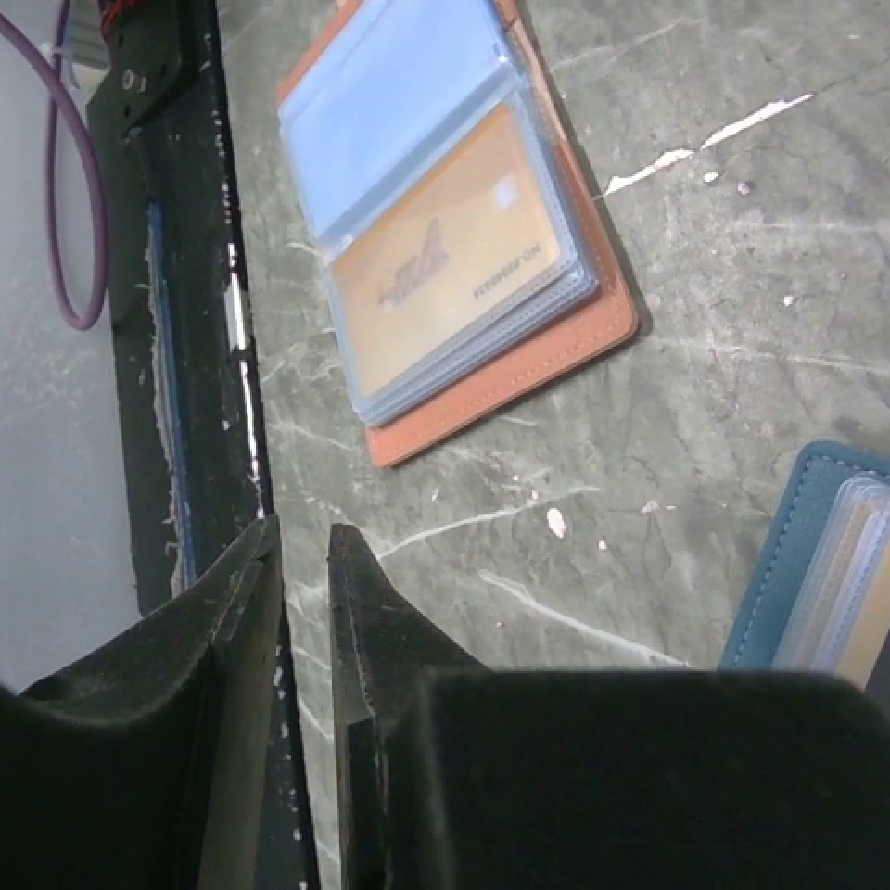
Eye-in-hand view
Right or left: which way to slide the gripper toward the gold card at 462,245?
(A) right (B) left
(A) right
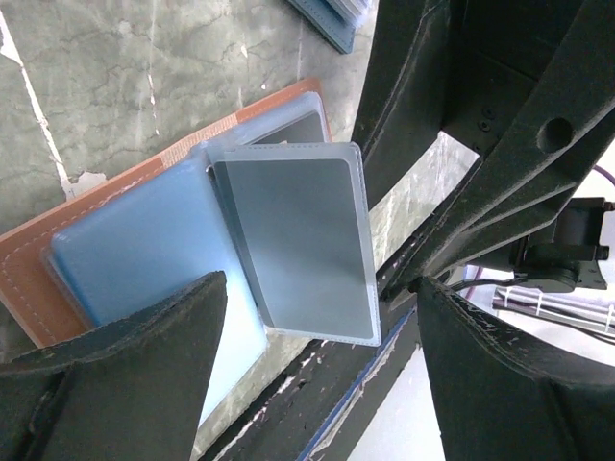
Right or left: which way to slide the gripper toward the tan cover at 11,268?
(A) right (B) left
(B) left
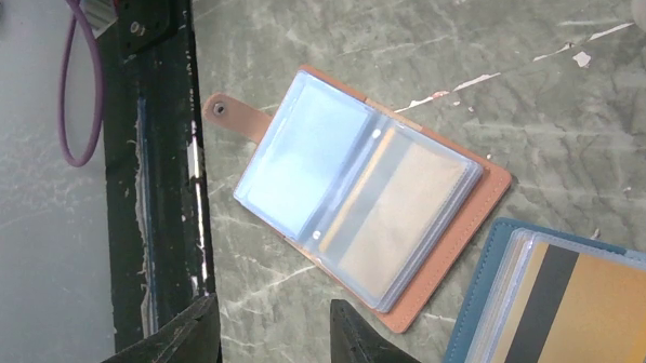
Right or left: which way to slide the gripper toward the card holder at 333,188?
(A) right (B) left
(A) right
